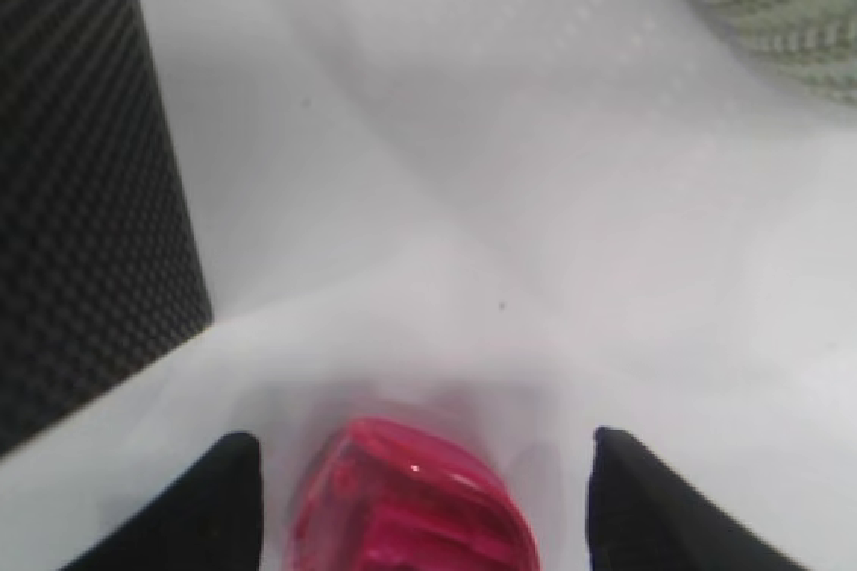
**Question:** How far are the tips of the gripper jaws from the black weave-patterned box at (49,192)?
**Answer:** About 0.074 m straight-line.

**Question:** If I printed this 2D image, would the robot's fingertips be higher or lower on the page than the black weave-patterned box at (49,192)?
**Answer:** The robot's fingertips are lower in the 2D image.

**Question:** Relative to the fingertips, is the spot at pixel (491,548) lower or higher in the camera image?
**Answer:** In the camera image, the spot at pixel (491,548) appears lower than the fingertips.

